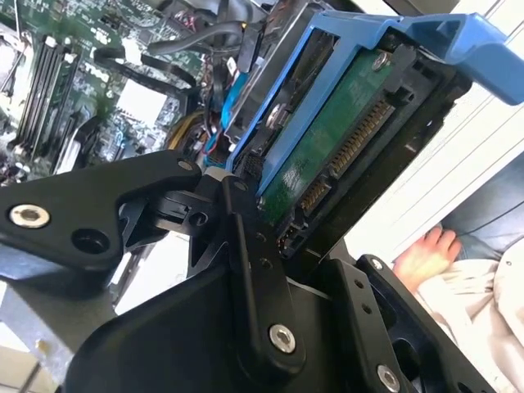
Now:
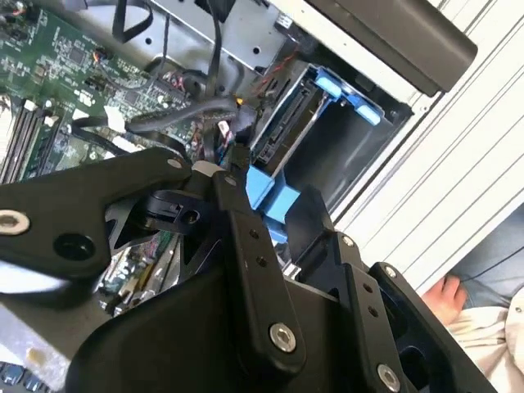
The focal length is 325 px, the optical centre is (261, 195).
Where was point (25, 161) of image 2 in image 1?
[48, 98]
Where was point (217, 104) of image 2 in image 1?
[224, 29]
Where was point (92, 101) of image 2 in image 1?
[108, 40]
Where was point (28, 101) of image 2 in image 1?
[49, 38]
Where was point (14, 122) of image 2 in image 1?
[36, 58]
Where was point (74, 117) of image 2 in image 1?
[91, 55]
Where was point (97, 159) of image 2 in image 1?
[113, 98]
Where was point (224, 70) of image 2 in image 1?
[233, 7]
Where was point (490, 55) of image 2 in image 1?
out of view
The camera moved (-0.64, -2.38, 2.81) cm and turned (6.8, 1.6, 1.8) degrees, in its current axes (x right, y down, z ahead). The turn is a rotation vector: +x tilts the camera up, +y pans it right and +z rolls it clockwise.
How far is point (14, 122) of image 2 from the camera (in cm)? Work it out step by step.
Match in image 1: (36, 58)
Lens distortion: small
Without the rotation = (36, 58) rotated by (-6.8, -1.6, -1.8) degrees = (28, 106)
Parallax in y = 106 − 122 = -16 px
Pixels from centre = 106 − 195 = -89 px
Depth = (focal length × move down − pixels from centre × move ahead) ÷ parallax = (325 × (-2.38) − (-89) × 2.81) ÷ (-16) = (-773.5 − (-250.09)) ÷ (-16) = -523.41 ÷ (-16) = 32.7 cm
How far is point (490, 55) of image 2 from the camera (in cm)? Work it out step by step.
Match in image 1: out of view, so can't triangulate
Depth ≈ 33.6 cm
